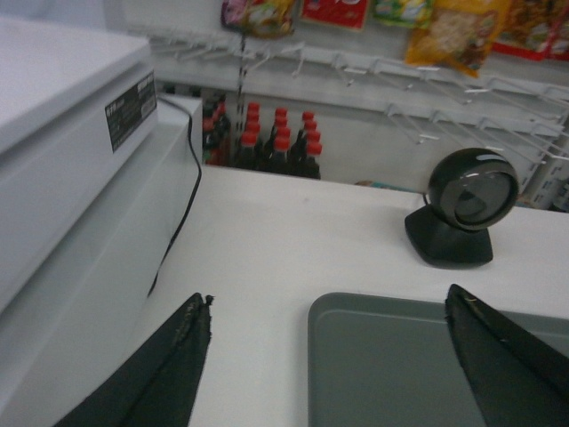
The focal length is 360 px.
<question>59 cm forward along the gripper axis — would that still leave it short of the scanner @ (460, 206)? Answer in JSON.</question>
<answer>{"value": false}</answer>
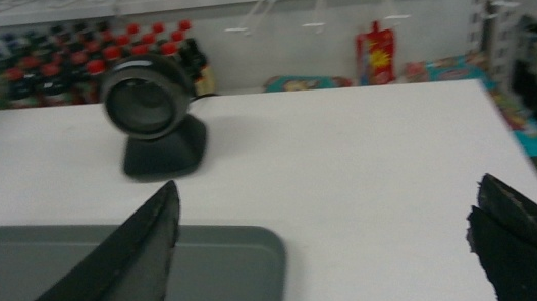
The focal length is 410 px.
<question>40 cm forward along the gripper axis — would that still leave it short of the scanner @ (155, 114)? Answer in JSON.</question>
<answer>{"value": false}</answer>
